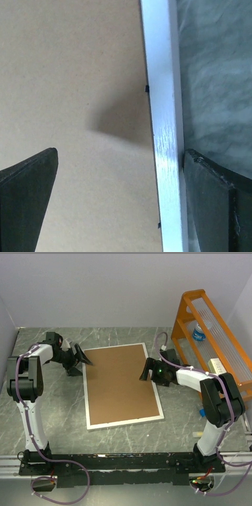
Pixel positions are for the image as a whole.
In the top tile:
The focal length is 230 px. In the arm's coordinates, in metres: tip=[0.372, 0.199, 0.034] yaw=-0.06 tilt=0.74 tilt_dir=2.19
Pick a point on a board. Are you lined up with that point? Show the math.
Board: at (33, 78)
Going straight down, the gripper lands at: (133, 143)
Gap right in the picture ≈ -0.096 m
Gap up in the picture ≈ 0.041 m
Picture right, in the arm's axes = (cos(yaw), sin(yaw)) = (cos(-0.06), sin(-0.06)) = (0.998, -0.060)
Picture up, in the arm's axes = (-sin(yaw), cos(yaw)) = (0.060, 0.998)
Move = gap right × picture right + gap up × picture up = -0.096 × (0.998, -0.060) + 0.041 × (0.060, 0.998) = (-0.093, 0.047) m
Goal = tip + move = (0.372, 0.199) + (-0.093, 0.047) = (0.279, 0.246) m
Distance to move = √((-0.093)² + 0.047²) = 0.104 m
Lined up (within 0.02 m)? 0.104 ≥ 0.02, so no
